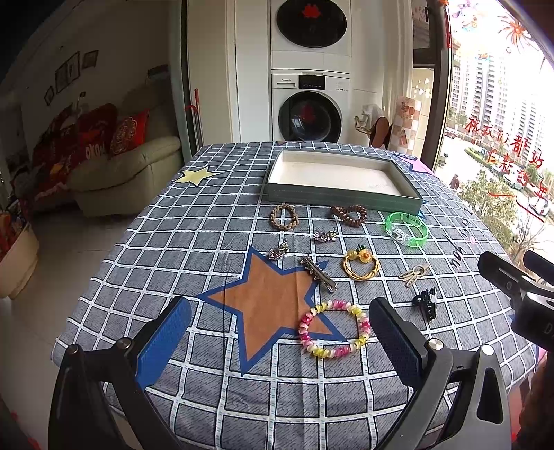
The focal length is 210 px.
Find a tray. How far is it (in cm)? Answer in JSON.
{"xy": [312, 177], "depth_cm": 44.3}
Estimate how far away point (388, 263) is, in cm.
25.6
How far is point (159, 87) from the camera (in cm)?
124.6
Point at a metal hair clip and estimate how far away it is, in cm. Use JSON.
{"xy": [277, 252], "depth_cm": 27.4}
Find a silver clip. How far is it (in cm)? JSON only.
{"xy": [306, 261], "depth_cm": 25.6}
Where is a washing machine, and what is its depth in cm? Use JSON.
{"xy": [310, 104], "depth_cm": 126.8}
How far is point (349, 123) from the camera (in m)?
1.419
